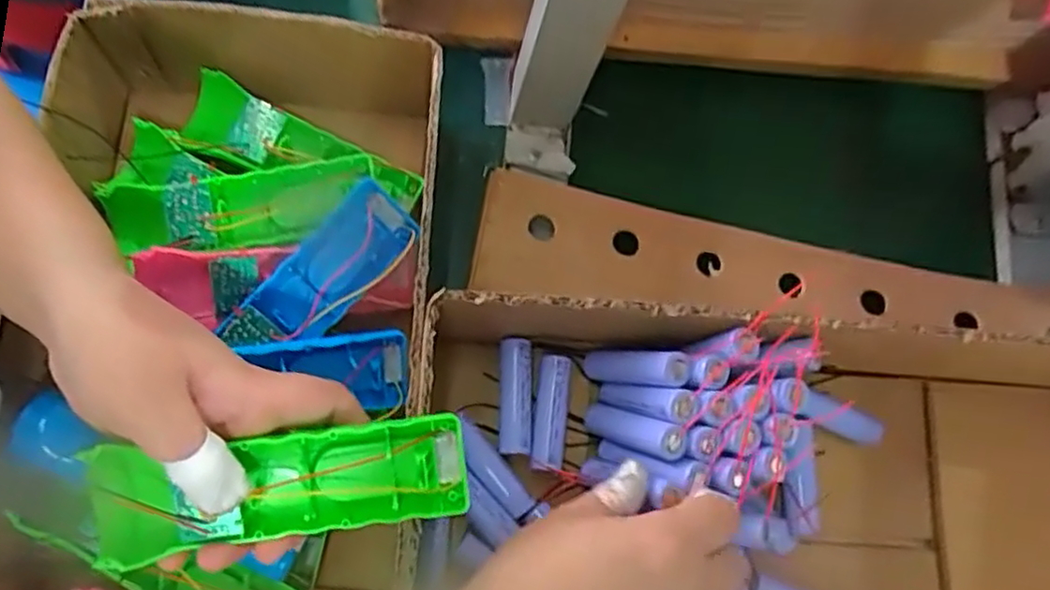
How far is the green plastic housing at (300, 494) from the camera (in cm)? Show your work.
Edge pixels: (92, 516), (466, 462)
True size: about 15.7 cm
Size in pixels = sqrt((466 - 92)^2 + (516 - 462)^2) = 378 px
Focal length: about 700 px
Distance from the camera = focal length * true size / size in pixels = 700 * 15.7 / 378 = 29.1 cm
